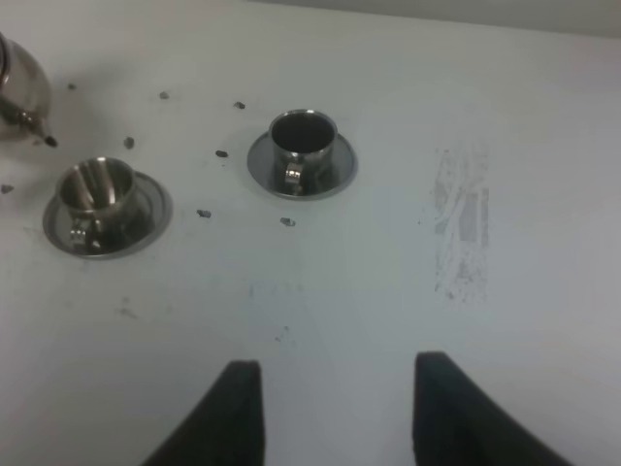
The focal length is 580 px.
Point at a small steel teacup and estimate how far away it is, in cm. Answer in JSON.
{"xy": [95, 189], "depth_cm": 46.7}
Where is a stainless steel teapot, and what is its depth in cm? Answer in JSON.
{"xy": [24, 84], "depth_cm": 42.8}
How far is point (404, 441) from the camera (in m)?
0.365
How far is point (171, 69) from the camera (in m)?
0.618
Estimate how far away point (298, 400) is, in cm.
38.1
